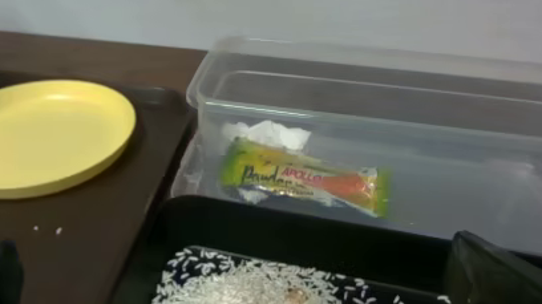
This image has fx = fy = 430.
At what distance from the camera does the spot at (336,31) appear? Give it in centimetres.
~57.7 cm
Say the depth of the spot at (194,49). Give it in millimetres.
~611 mm
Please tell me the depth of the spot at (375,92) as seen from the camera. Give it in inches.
~15.7 in
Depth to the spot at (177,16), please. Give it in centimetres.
~58.5 cm
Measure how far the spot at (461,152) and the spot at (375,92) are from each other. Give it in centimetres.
~10.0 cm
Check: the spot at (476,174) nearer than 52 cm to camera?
Yes
